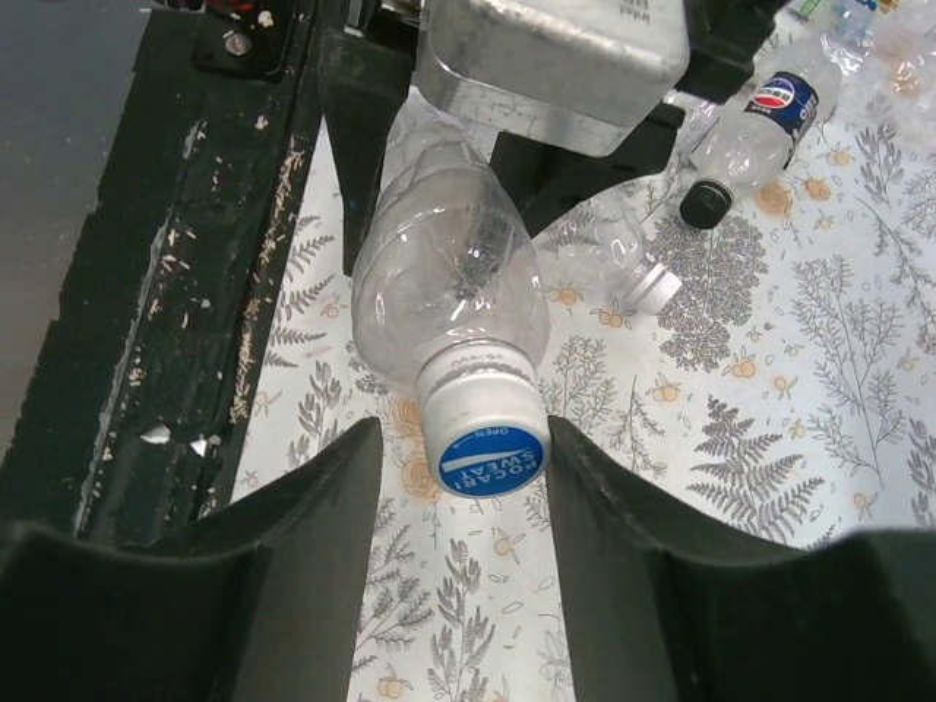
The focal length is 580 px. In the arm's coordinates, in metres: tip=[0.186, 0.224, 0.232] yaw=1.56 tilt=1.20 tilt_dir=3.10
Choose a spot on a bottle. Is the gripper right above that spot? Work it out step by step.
Bottle: pixel (449, 315)
Spot straight below the gripper: (463, 431)
Offset right in the image ≈ -0.004 m
Offset up in the image ≈ 0.028 m
Image right, in the arm's axes = (cos(yaw), sin(yaw)) = (cos(1.56), sin(1.56)) = (0.011, 1.000)
Image up, in the arm's axes = (-sin(yaw), cos(yaw)) = (-1.000, 0.011)
Move = offset right * image right + offset up * image up = -0.004 * (0.011, 1.000) + 0.028 * (-1.000, 0.011) = (-0.028, -0.004) m
Goal = tip + move = (0.186, 0.224) + (-0.028, -0.004) = (0.158, 0.220) m
Distance to move = sqrt((-0.028)^2 + (-0.004)^2) = 0.028 m
Lined up (within 0.02 m)? 0.028 >= 0.02, so no
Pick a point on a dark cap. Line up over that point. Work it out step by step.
Dark cap: pixel (707, 204)
Spot straight below the gripper: (463, 431)
Offset right in the image ≈ 0.175 m
Offset up in the image ≈ 0.195 m
Image right, in the arm's axes = (cos(yaw), sin(yaw)) = (cos(1.56), sin(1.56)) = (0.011, 1.000)
Image up, in the arm's axes = (-sin(yaw), cos(yaw)) = (-1.000, 0.011)
Move = offset right * image right + offset up * image up = 0.175 * (0.011, 1.000) + 0.195 * (-1.000, 0.011) = (-0.193, 0.177) m
Goal = tip + move = (0.186, 0.224) + (-0.193, 0.177) = (-0.007, 0.401) m
Distance to move = sqrt((-0.193)^2 + 0.177^2) = 0.262 m
Lined up already (within 0.02 m)? 0.262 >= 0.02, so no
